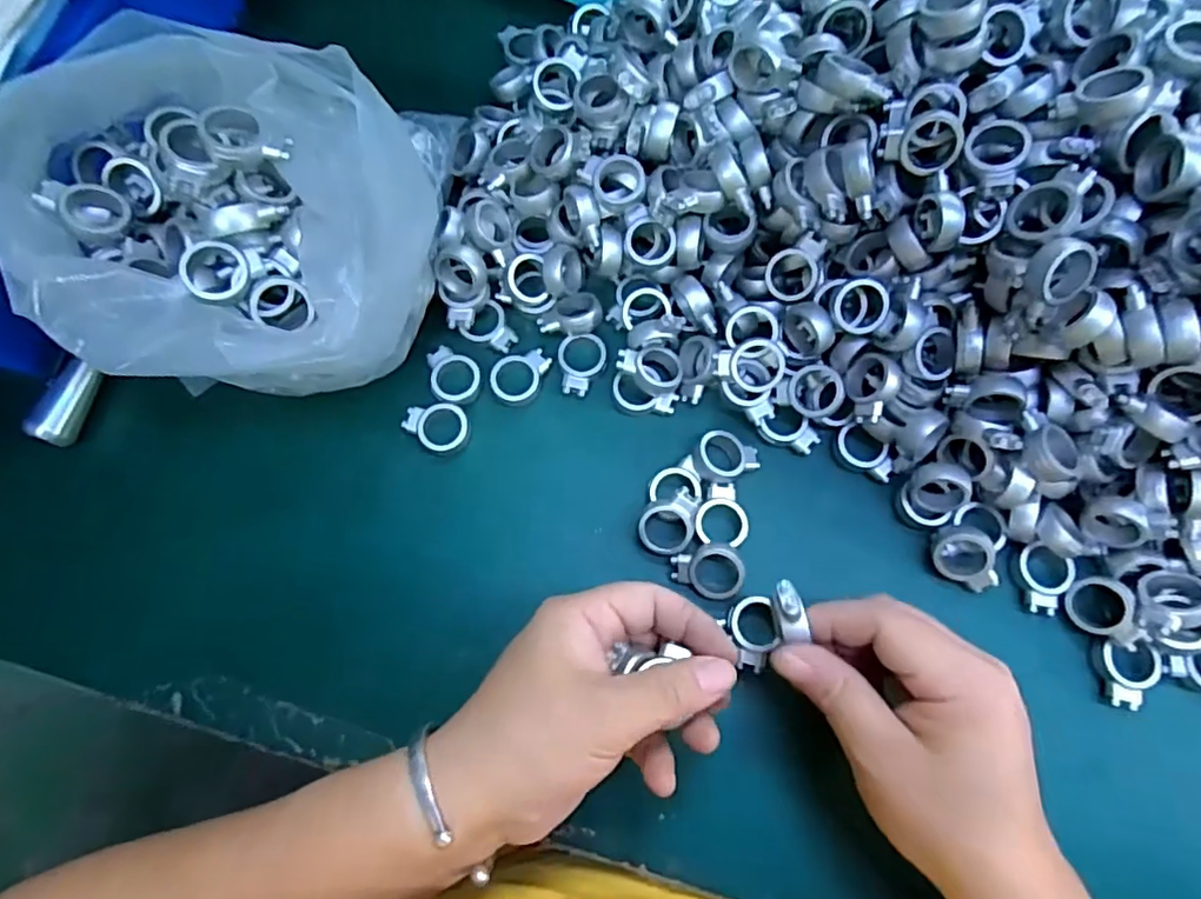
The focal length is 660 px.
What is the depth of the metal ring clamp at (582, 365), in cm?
34.3
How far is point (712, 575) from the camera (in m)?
0.31
